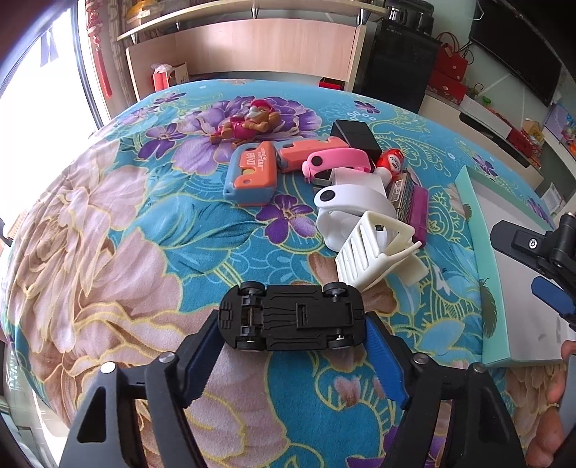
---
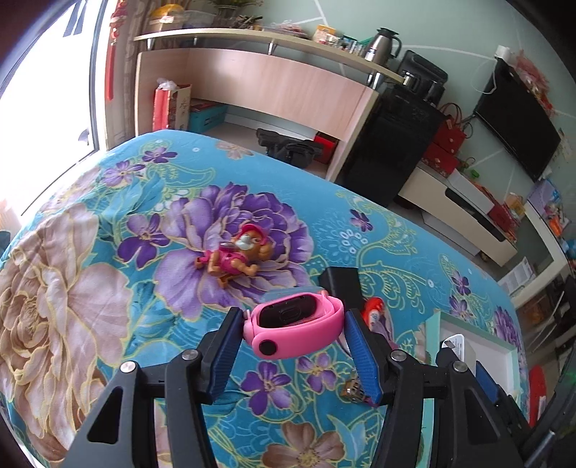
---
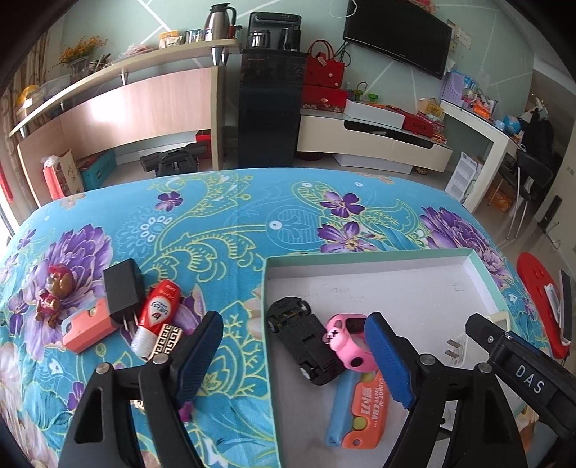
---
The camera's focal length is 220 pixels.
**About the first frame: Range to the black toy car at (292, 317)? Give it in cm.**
10.4 cm.

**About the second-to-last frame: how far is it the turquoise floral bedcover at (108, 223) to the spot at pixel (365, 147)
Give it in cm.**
120.4 cm.

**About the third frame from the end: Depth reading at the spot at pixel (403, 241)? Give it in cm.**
11.4 cm.

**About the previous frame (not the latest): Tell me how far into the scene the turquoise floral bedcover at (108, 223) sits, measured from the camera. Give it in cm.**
19.2 cm.

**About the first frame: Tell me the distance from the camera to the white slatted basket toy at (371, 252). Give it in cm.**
10.4 cm.

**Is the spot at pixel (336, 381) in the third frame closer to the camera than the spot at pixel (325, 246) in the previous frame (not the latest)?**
Yep.

